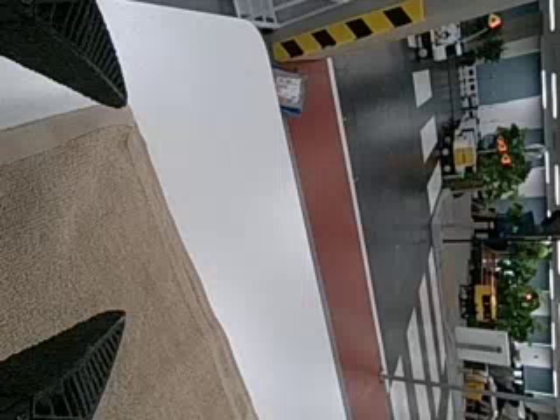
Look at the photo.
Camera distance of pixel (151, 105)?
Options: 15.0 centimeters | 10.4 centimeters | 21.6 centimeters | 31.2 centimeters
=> 31.2 centimeters
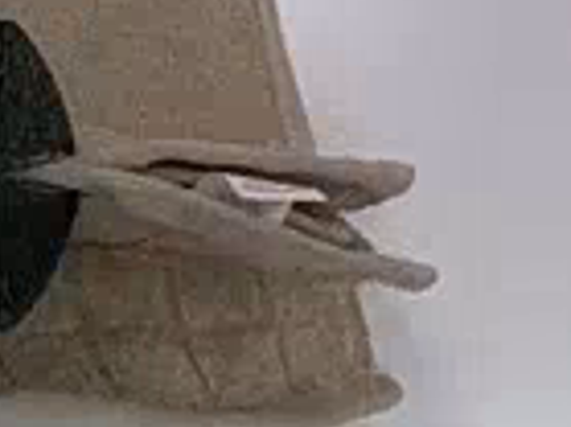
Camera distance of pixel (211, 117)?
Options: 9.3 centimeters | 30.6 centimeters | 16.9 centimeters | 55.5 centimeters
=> 30.6 centimeters
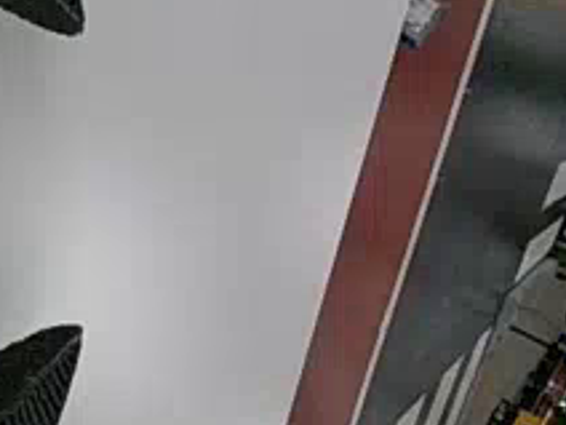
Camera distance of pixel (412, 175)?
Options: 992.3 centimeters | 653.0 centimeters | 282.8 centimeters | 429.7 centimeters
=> 282.8 centimeters
